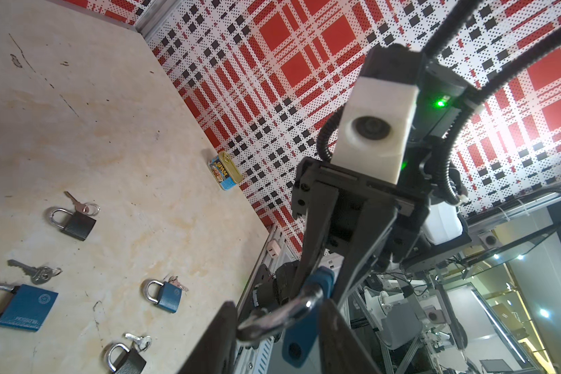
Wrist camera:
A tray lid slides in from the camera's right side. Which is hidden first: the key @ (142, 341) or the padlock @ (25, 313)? the key
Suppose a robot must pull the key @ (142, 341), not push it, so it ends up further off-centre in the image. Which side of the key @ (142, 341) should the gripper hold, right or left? left
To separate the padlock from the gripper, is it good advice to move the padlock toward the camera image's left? yes
